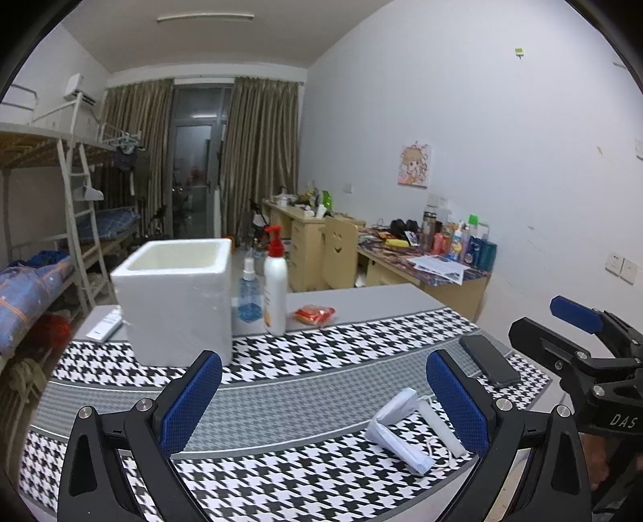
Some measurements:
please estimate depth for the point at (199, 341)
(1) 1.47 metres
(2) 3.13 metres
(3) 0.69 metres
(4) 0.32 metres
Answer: 4
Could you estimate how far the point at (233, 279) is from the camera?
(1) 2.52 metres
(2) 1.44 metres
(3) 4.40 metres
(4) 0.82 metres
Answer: 1
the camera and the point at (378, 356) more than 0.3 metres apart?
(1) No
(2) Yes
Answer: 2
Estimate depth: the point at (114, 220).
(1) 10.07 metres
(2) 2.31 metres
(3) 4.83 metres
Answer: 2
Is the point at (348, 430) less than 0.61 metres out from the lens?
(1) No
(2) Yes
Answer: 2
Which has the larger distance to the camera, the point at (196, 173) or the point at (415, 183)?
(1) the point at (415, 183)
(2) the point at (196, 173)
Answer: 2
